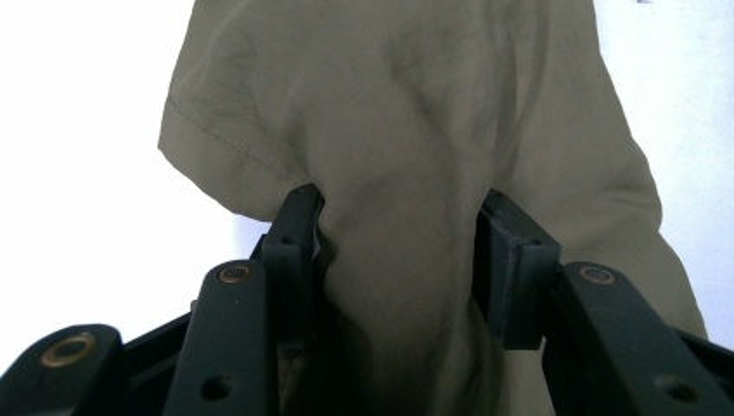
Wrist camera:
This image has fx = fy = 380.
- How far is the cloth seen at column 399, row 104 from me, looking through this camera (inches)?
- 3.6 inches
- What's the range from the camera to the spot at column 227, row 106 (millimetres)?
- 112 millimetres
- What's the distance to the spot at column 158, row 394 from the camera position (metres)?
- 0.065 metres
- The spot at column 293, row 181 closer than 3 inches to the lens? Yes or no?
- no
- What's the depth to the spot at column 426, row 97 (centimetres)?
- 9.4 centimetres
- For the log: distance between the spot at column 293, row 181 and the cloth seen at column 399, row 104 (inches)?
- 1.7 inches
